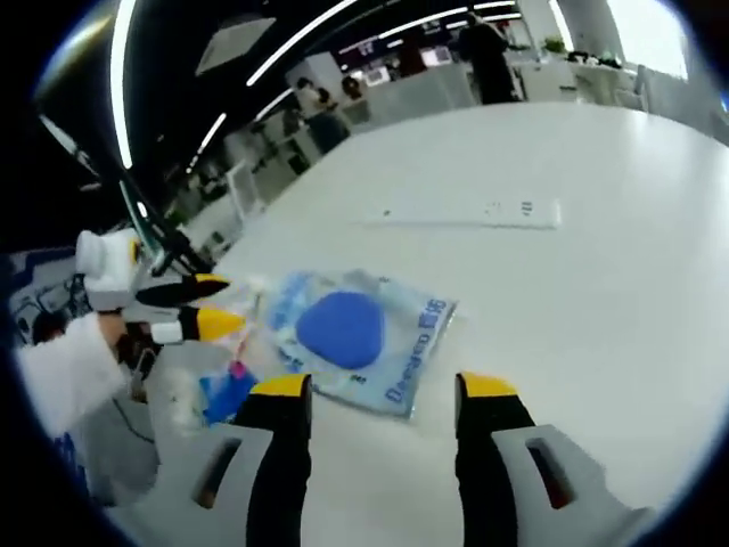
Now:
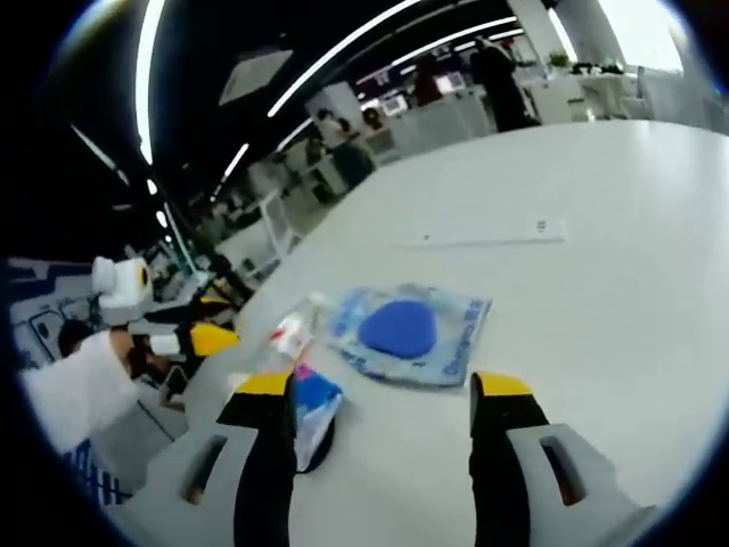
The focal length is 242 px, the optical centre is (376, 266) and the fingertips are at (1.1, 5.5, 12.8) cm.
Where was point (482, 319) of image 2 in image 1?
[441, 327]
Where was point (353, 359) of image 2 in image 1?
[289, 361]
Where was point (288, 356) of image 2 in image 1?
[228, 349]
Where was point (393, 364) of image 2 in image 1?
[330, 373]
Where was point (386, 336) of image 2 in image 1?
[325, 337]
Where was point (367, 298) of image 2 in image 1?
[311, 284]
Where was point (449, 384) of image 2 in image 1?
[392, 412]
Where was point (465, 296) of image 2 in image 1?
[422, 294]
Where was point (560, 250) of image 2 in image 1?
[550, 239]
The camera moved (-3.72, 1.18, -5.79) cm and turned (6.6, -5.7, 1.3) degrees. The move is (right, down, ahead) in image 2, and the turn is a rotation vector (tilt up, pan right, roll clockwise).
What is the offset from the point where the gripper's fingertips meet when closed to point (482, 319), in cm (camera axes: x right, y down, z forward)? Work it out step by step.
Same point in image 1: (441, 327)
Lens distortion: small
Without the rotation = (441, 327) rotated by (-6.6, 5.7, -1.3) degrees = (472, 358)
Disparity in y = 358 - 319 = 39 px
Pixels from centre = 358 - 266 = 92 px
Depth = (focal length * move down - pixels from centre * move ahead) / disparity = (242 * 1.18 - 92 * (-5.79)) / 39 = (285.56 - (-532.68)) / 39 = 818.24 / 39 = 21.0 cm
Right of the camera ~ 10.1 cm
Down from the camera ~ 5.0 cm
Offset = (right, down, depth) - fingertips = (10.1, 5.0, 21.0) - (1.1, 5.5, 12.8) = (9.0, -0.5, 8.2) cm
Between the fingers? no
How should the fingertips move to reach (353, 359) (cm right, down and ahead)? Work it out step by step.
Same point in image 1: (289, 361)
Lens distortion: too large to triangulate
Estimated depth ~ 27.8 cm
Right of the camera ~ -2.8 cm
Down from the camera ~ 11.3 cm
Offset = (right, down, depth) - fingertips = (-2.8, 11.3, 27.8) - (1.1, 5.5, 12.8) = (-3.9, 5.8, 15.0) cm
Between the fingers? no
